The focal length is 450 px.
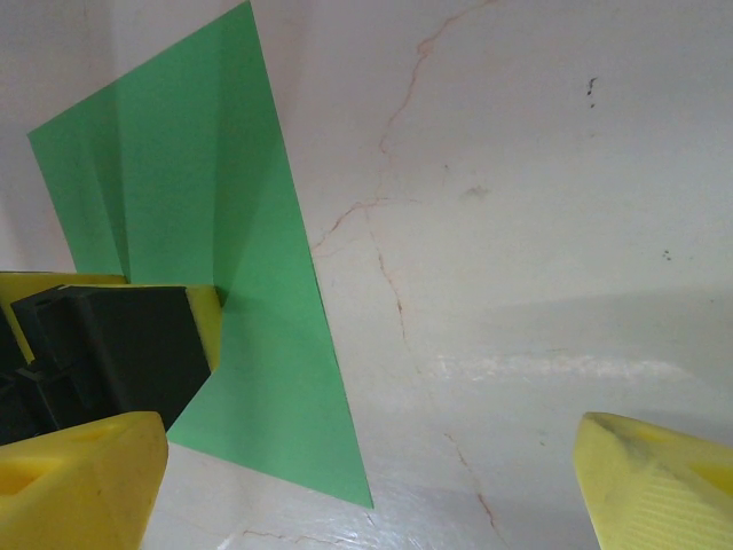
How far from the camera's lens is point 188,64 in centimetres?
16.7

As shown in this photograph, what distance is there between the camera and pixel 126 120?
0.199 m

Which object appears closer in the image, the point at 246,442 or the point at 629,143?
the point at 629,143

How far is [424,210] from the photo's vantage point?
5.17 inches

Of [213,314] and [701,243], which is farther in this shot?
[213,314]

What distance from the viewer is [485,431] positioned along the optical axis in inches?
5.65

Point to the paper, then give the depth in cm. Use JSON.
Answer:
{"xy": [183, 206], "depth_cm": 19.5}

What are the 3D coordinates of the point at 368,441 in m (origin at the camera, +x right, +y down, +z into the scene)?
(0.002, 0.065, 0.176)

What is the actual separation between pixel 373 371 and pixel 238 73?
0.375 ft

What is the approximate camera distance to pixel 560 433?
0.424 ft

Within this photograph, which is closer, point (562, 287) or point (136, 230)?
point (562, 287)

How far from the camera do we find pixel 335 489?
19.8cm

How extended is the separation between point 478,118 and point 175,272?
6.33 inches

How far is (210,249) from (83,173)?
0.332ft

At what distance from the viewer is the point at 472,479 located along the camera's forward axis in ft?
0.501

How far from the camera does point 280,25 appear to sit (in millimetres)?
139

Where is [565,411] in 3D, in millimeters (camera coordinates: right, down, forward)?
(57, 39, 126)

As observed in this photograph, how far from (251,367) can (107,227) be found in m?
0.115
